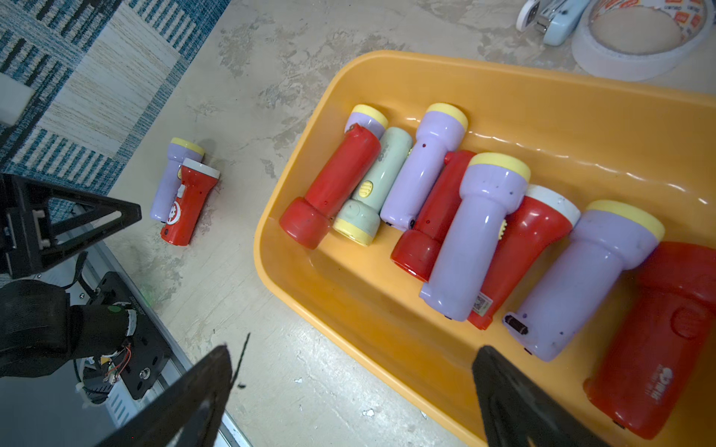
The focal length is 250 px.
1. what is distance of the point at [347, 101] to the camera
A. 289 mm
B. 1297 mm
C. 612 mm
A.
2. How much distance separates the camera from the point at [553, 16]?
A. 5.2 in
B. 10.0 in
B.
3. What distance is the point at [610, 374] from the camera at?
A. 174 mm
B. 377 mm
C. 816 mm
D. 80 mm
A.
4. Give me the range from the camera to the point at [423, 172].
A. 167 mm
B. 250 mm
B.
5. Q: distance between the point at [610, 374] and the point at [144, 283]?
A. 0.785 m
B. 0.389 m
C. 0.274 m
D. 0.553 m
D.
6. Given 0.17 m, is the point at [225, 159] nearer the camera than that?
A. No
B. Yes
A.
